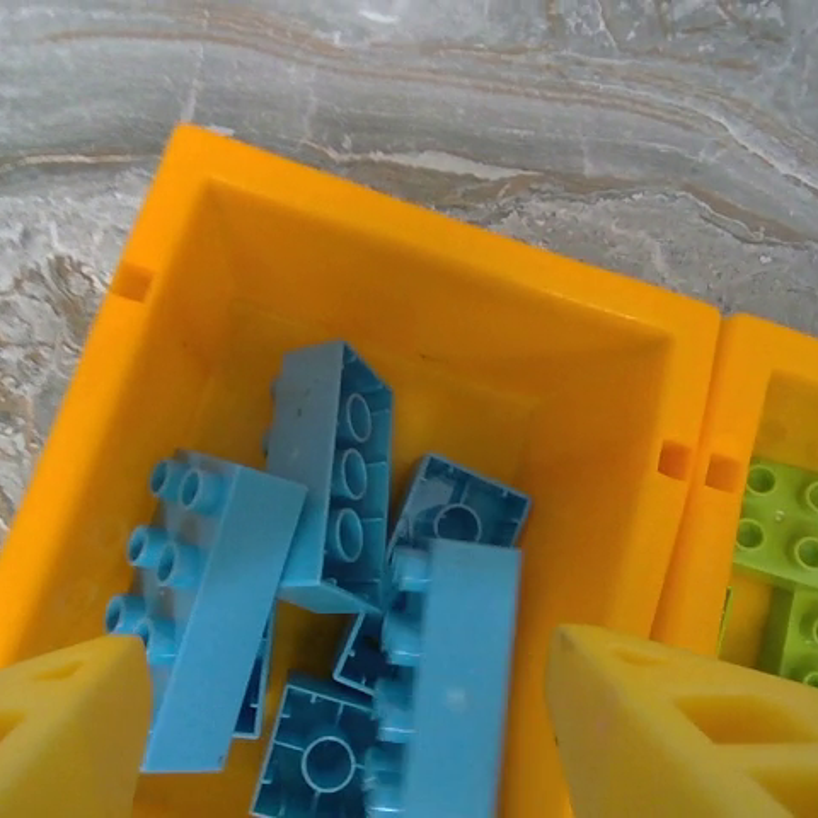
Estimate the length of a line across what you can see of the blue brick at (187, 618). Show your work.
Actual size ~ 6.5 cm
Opposite edges: (146, 770), (230, 464)
Apparent size = sqrt((230 - 146)**2 + (770 - 464)**2) = 317 px
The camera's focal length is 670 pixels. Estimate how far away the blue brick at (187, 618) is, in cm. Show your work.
Depth = focal length * actual size / apparent size = 670 * 6.5 / 317 = 13.7 cm
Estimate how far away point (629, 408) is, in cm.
14.2
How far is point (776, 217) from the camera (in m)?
0.231
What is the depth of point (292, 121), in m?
0.221
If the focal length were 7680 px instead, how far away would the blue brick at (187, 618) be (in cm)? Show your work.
Depth = focal length * actual size / apparent size = 7680 * 6.5 / 317 = 157.5 cm
